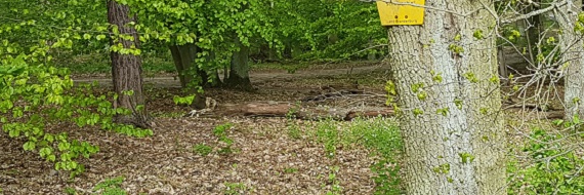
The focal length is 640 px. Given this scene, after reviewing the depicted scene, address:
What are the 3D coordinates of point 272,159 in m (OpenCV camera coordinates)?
(-0.22, 0.72, 7.47)

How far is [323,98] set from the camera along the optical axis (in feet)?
39.5

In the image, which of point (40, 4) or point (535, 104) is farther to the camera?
point (40, 4)

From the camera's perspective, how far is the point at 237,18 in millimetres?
10697

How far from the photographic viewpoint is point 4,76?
4645mm

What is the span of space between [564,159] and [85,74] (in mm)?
15321

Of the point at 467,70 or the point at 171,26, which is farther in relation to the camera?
the point at 171,26

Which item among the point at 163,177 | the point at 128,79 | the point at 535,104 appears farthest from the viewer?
the point at 128,79

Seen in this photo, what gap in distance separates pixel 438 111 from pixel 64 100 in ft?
9.95

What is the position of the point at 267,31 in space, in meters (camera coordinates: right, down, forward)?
(-0.39, -1.11, 10.75)

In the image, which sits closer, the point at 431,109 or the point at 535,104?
the point at 535,104

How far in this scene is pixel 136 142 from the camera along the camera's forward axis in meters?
8.05

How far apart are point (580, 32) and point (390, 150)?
4.64m

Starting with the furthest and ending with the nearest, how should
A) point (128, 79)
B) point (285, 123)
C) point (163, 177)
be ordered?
point (285, 123), point (128, 79), point (163, 177)

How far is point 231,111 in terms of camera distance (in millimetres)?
10776

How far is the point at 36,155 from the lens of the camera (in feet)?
23.8

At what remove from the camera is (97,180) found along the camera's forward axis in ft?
21.7

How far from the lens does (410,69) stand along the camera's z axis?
415 centimetres

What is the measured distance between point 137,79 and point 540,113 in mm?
6158

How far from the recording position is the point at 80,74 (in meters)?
18.3

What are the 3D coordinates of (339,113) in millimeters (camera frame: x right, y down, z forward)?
(812, 264, 10676)

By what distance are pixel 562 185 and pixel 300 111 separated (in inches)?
235

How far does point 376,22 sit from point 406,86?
786cm
